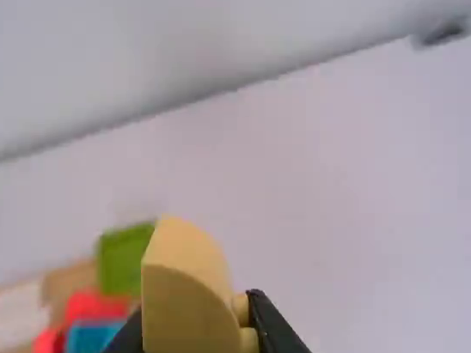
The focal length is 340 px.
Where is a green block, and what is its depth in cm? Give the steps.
Position in the image: (123, 261)
Opposite edges: (112, 295), (127, 227)
Apparent span = √((127 − 112)² + (295 − 227)²) = 70 px
True span ≈ 6.7 cm
Depth = focal length × true span / apparent span = 340 × 6.7 / 70 = 32.5 cm
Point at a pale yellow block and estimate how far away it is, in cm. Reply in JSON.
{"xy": [192, 324], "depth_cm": 6.9}
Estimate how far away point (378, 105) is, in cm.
39.9
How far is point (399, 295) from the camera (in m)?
0.298
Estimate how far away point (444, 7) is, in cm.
42.7
